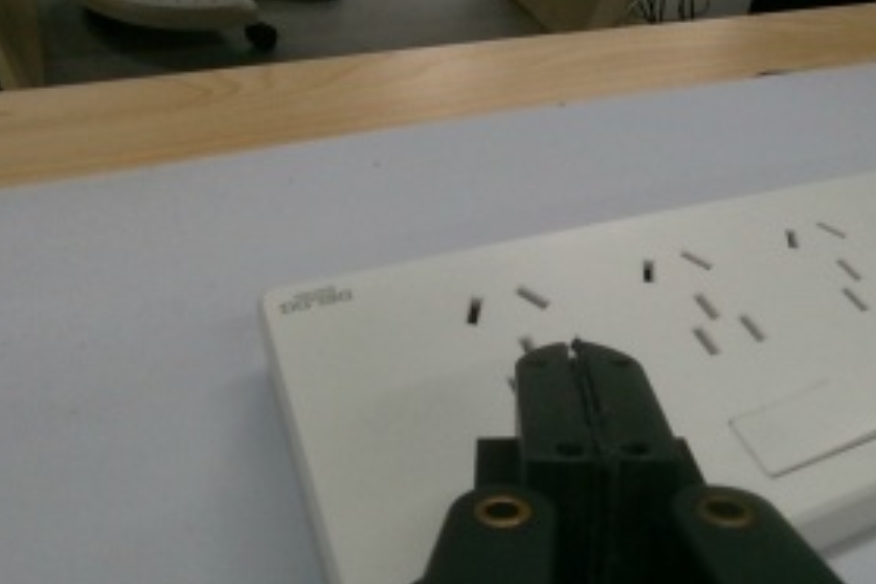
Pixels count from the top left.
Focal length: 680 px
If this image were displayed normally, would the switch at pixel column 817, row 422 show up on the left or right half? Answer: right
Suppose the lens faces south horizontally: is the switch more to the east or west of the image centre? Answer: west
